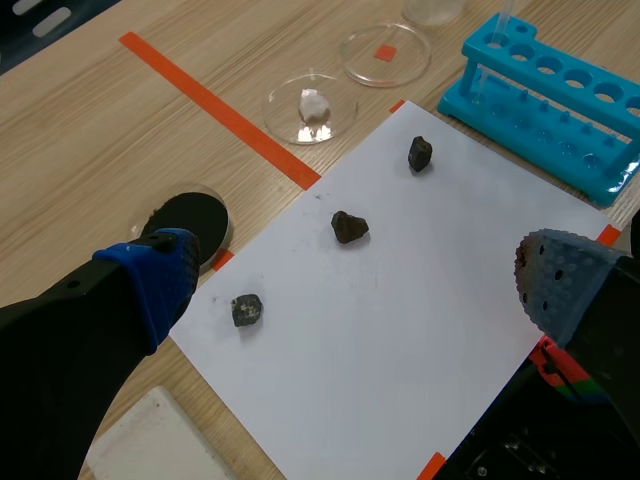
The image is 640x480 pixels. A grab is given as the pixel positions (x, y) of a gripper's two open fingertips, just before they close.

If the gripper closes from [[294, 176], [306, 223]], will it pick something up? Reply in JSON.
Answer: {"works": false, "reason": "misses"}

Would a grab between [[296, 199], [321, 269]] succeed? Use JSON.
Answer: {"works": false, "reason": "misses"}

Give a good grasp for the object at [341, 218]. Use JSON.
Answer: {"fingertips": [[318, 232], [381, 227]]}

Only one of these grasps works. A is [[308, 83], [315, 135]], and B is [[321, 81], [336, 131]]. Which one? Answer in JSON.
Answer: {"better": "A", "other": "slips"}

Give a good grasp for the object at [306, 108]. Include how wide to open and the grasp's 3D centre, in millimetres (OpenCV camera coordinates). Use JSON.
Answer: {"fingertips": [[289, 113], [339, 104]], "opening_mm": 48, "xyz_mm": [-9, -132, 375]}

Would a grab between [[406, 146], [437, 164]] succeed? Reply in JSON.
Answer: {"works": true}

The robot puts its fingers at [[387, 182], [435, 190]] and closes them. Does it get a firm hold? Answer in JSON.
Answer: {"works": false, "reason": "misses"}

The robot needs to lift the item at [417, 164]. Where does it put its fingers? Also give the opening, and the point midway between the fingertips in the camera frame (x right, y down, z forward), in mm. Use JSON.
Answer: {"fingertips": [[395, 156], [443, 162]], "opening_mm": 40, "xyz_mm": [82, -75, 336]}

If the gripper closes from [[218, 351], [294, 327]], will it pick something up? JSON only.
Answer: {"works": false, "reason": "misses"}

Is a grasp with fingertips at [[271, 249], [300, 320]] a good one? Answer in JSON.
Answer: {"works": false, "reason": "misses"}

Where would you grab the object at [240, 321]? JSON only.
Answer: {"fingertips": [[226, 334], [273, 291]]}

